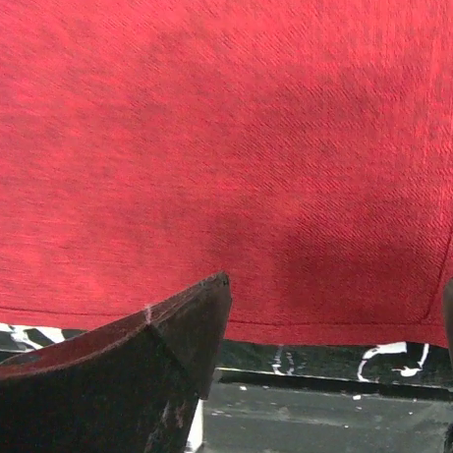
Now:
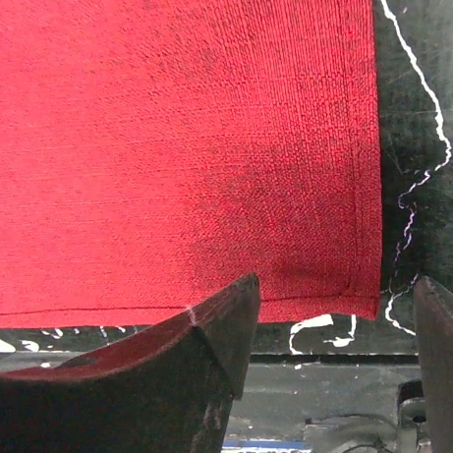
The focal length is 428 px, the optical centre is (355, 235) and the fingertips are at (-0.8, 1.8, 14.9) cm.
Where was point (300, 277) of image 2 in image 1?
[377, 302]
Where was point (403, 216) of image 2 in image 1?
out of view
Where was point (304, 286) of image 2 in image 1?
[381, 311]
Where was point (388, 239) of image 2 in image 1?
out of view
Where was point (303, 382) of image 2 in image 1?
[357, 415]
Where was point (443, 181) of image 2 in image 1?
out of view
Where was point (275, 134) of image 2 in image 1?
[401, 172]
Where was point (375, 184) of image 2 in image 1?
out of view
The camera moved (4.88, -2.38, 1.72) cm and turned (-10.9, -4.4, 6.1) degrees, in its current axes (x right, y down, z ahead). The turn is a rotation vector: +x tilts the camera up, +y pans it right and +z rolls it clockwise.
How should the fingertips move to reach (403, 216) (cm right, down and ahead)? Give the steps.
Match in image 1: out of view, so can't triangulate
Estimated depth ≈ 14.4 cm
Right of the camera = (x − centre x) × depth / focal length = (403 − 355) × 14.4 / 428 = 1.6 cm
Down from the camera = (y − centre y) × depth / focal length = (216 − 235) × 14.4 / 428 = -0.6 cm
Offset = (right, down, depth) − fingertips = (1.6, -0.6, 14.4) − (-0.8, 1.8, 14.9) = (2.4, -2.4, -0.5) cm
Is that point where the fingertips would close? no
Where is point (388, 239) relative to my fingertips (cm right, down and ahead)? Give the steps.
Match in image 1: out of view, so can't triangulate
Estimated depth ≈ 14.9 cm
Right of the camera = (x − centre x) × depth / focal length = (388 − 355) × 14.9 / 428 = 1.1 cm
Down from the camera = (y − centre y) × depth / focal length = (239 − 235) × 14.9 / 428 = 0.1 cm
Offset = (right, down, depth) − fingertips = (1.1, 0.1, 14.9) − (-0.8, 1.8, 14.9) = (1.9, -1.7, 0.0) cm
Is that point where the fingertips would close? maybe
